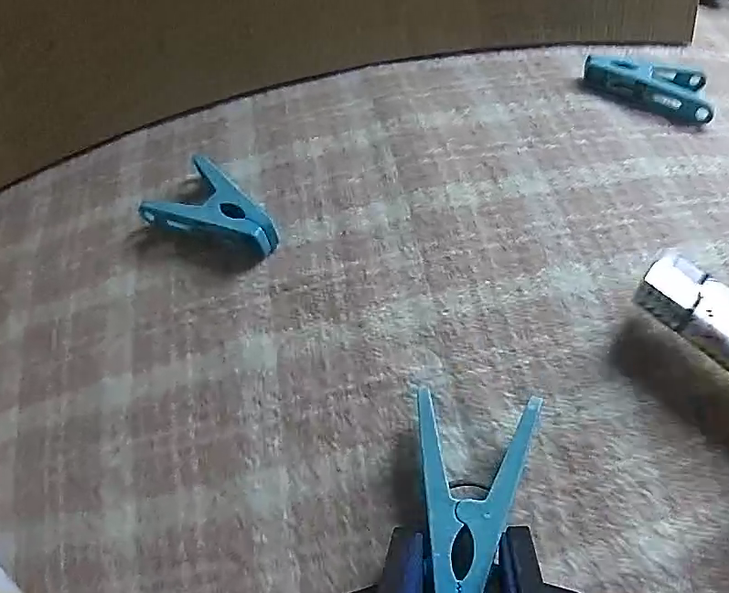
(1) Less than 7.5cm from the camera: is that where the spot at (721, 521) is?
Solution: No.
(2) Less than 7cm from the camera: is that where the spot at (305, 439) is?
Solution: No.
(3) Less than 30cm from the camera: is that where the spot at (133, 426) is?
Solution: Yes.
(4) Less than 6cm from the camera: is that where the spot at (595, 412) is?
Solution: No.
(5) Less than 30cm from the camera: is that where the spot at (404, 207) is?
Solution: Yes.
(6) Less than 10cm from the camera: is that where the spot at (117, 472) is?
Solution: No.
